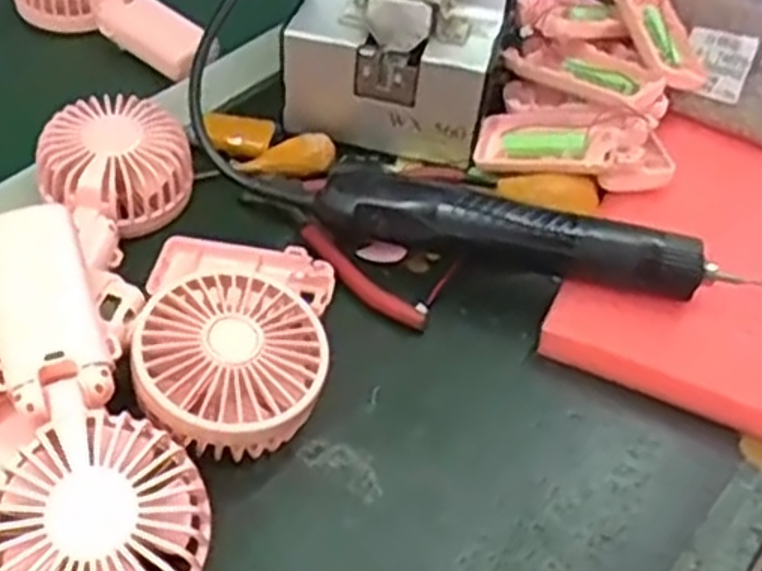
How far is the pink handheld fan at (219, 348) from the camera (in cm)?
46.2
